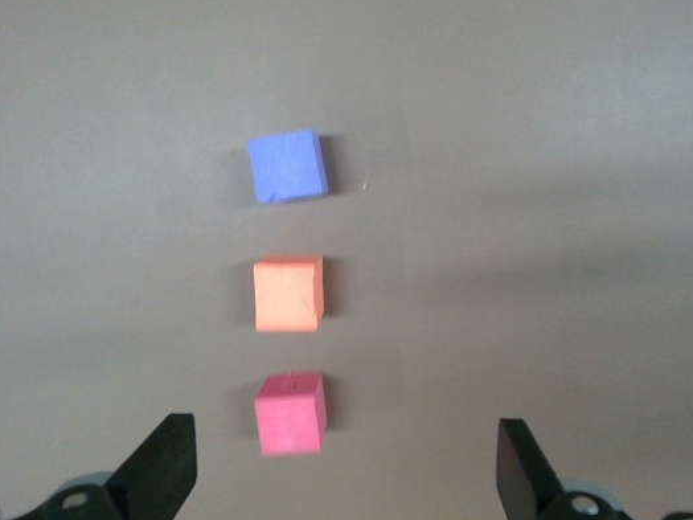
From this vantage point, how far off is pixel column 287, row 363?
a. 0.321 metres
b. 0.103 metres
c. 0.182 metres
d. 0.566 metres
d. 0.566 metres
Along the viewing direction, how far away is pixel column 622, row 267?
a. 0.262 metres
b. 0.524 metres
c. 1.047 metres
b. 0.524 metres
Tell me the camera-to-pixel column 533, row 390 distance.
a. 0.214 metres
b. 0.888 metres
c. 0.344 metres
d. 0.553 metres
d. 0.553 metres
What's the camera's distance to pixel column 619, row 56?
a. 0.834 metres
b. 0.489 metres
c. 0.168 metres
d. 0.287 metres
b. 0.489 metres
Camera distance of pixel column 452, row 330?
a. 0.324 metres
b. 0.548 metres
b. 0.548 metres
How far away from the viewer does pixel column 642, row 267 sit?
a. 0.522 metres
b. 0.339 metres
a. 0.522 metres
